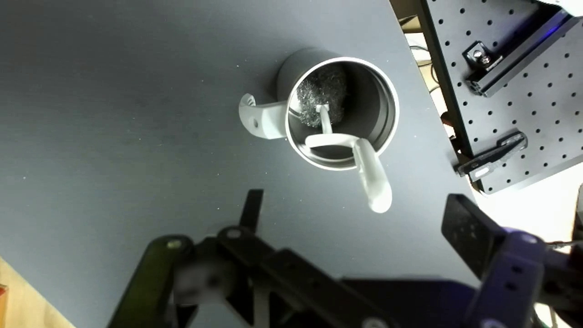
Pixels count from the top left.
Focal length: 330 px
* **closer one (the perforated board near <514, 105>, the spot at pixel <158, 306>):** the spot at pixel <158, 306>
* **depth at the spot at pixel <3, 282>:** 1.378 meters
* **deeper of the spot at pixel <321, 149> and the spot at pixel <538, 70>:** the spot at pixel <538, 70>
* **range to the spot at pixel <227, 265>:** 0.110 meters
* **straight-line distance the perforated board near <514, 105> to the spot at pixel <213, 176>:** 0.456 meters
